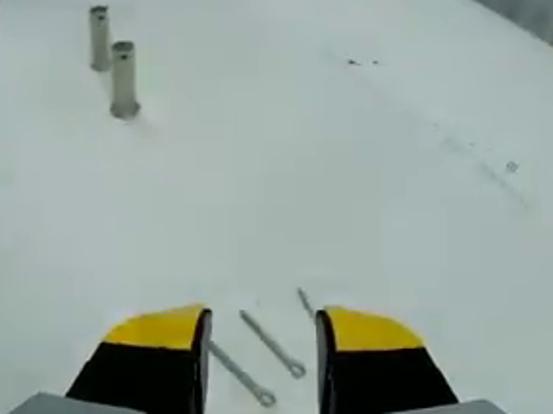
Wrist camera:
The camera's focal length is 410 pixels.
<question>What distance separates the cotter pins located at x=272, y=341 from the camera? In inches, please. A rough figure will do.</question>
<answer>About 9 in</answer>
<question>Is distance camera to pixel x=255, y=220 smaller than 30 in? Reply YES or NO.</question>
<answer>YES</answer>
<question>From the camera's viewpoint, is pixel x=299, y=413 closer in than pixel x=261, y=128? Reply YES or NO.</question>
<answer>YES</answer>
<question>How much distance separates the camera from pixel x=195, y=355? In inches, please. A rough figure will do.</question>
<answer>About 3 in</answer>
